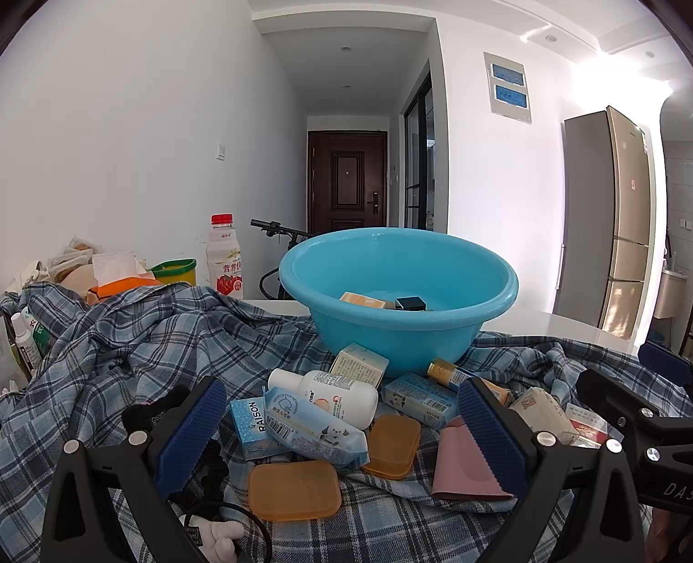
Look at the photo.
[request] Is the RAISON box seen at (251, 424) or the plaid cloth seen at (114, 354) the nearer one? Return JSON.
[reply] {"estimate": "RAISON box"}
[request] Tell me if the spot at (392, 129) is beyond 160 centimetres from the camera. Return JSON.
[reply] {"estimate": true}
